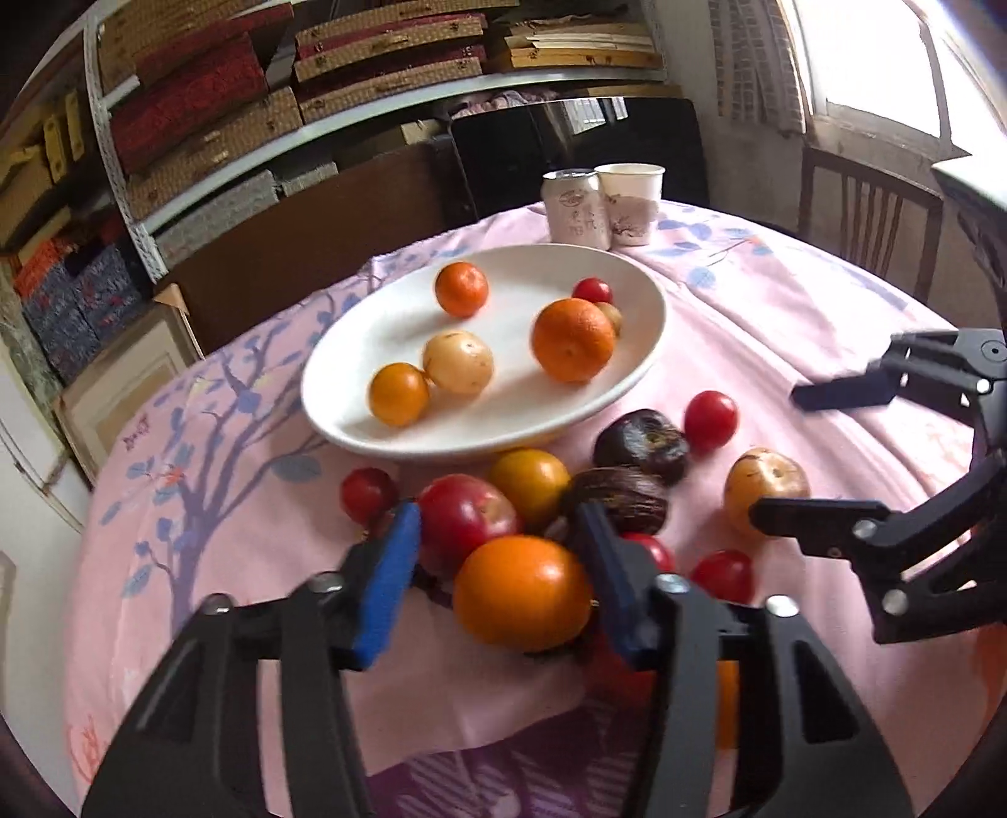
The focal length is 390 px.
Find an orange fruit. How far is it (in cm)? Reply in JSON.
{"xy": [522, 591], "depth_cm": 9.8}
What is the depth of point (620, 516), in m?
0.13
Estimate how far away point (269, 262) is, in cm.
86.1
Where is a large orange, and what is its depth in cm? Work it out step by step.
Position in the image: (571, 339)
Opposite edges: (544, 307), (600, 372)
Span in pixels = √((600 - 544)² + (372 - 307)²) = 86 px
Real span ≈ 4.7 cm
Depth = focal length · real span / span in pixels = 390 · 4.7 / 86 = 21.3 cm
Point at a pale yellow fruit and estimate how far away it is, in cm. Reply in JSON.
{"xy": [763, 482], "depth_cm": 12.7}
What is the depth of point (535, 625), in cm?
9.6
